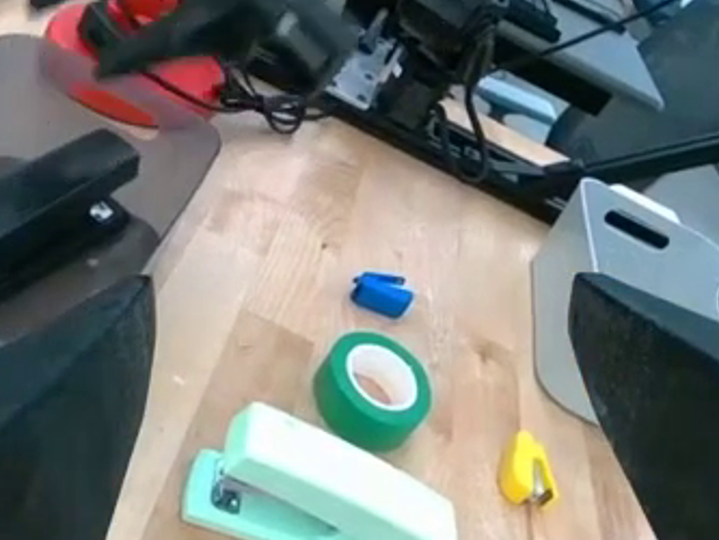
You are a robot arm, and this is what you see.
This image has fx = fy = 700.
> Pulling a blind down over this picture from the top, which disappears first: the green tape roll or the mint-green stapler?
The green tape roll.
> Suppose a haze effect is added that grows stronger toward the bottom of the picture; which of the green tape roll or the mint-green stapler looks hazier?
The mint-green stapler.
